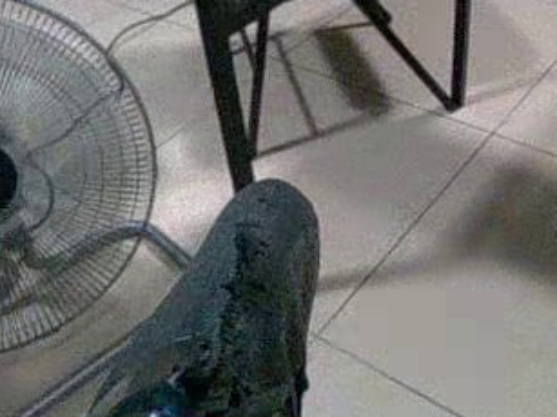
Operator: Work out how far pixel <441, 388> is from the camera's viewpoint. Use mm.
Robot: 940 mm
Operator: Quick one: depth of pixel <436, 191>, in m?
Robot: 1.174 m
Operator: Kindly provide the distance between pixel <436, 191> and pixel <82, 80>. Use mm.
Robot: 561 mm
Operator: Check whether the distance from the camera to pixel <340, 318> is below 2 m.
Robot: yes
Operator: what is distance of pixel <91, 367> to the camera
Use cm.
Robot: 104.0 cm
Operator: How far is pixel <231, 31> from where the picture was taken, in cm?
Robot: 80.0 cm
